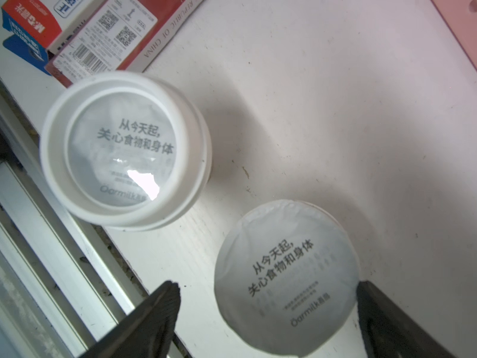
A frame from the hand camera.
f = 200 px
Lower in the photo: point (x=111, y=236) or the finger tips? The finger tips are lower in the photo.
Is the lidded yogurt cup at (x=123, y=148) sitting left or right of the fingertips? Looks like left.
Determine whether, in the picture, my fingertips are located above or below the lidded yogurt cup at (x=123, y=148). In the picture, the fingertips are below the lidded yogurt cup at (x=123, y=148).
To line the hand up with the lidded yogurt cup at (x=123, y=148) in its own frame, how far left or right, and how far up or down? Move 7.0 centimeters left and 5.6 centimeters up.
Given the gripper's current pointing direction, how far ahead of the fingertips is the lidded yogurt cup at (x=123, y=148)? 3.1 centimeters forward.
